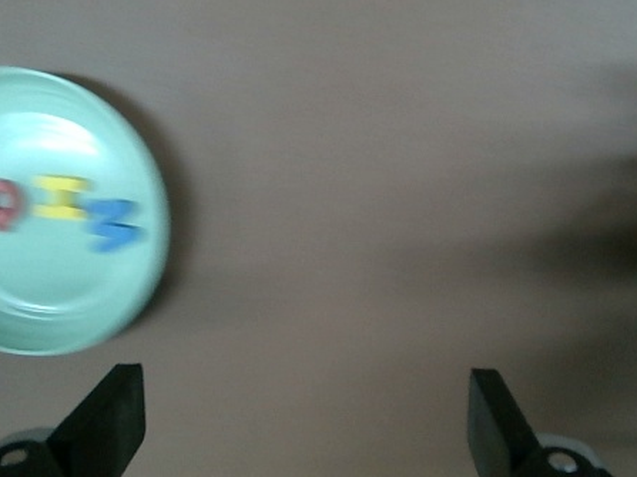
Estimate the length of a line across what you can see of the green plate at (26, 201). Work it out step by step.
Physical size ≈ 19.8 cm
Edges: (25, 70), (25, 353)
Apparent size = 353 - 70 = 283 px
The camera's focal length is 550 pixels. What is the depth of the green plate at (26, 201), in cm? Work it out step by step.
Distance from the camera = focal length · physical size / apparent size = 550 · 19.8 / 283 = 38.5 cm
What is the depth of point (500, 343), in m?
0.400
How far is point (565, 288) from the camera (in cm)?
39.2
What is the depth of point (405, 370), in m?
0.406
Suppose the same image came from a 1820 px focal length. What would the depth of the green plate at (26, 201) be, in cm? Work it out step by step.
Distance from the camera = focal length · physical size / apparent size = 1820 · 19.8 / 283 = 127.3 cm
